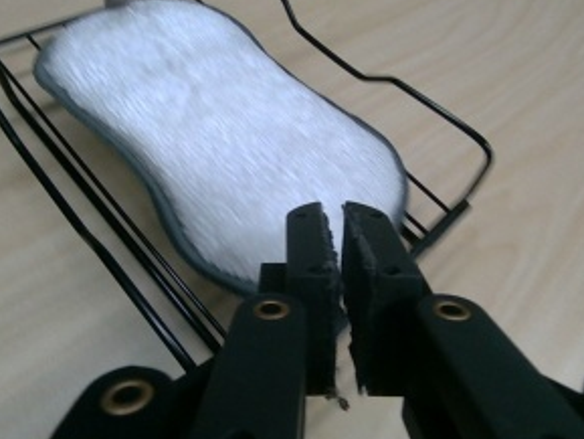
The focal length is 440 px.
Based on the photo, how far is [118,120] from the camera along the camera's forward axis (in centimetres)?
16.3

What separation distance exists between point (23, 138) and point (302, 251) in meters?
0.186

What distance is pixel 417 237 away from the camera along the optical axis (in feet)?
0.702

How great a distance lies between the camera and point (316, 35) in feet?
0.968

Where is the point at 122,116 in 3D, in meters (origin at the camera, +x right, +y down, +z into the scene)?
(-0.064, -0.039, 0.164)

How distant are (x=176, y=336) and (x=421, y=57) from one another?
24.5 cm

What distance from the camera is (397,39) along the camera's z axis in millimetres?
308

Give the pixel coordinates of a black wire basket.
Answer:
(425, 100)

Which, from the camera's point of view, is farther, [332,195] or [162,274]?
[162,274]

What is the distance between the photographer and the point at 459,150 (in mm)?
258

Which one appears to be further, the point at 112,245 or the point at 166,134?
the point at 112,245

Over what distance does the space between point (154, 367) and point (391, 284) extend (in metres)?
0.121

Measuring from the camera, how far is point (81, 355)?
164 mm

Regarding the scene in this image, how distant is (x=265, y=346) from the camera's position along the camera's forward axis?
0.063 meters

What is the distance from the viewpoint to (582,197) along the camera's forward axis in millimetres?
254

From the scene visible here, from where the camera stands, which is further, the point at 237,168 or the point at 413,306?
the point at 237,168

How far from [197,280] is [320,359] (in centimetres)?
11.5

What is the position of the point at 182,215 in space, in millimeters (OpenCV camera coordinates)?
(-37, -1, 150)
